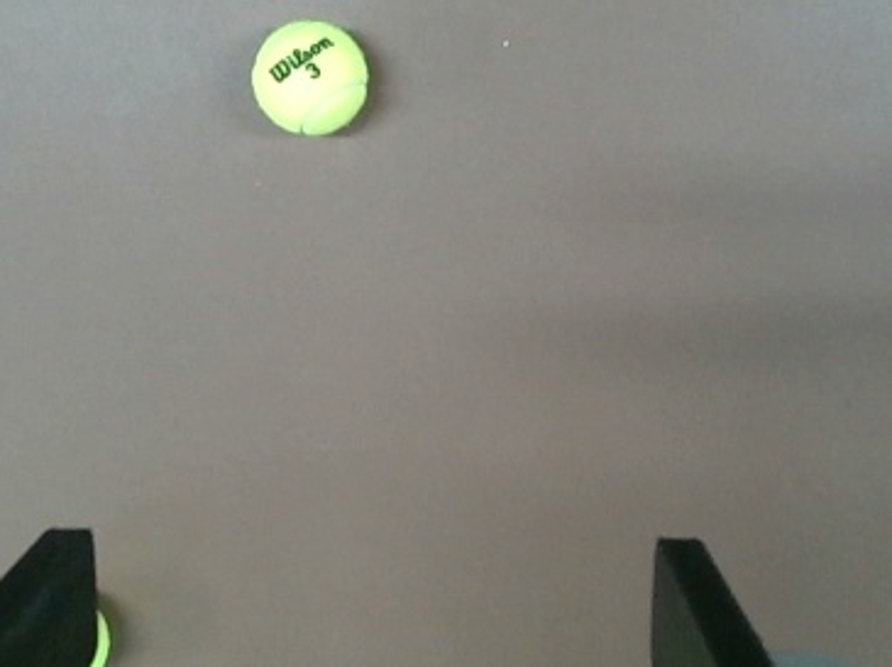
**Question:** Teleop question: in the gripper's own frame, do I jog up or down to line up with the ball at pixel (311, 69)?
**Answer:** Move the gripper up.

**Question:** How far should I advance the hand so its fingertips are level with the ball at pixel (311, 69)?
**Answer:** Still 39 centimeters.

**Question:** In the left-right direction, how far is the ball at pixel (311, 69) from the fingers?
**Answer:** Maybe 6 centimeters to the left.

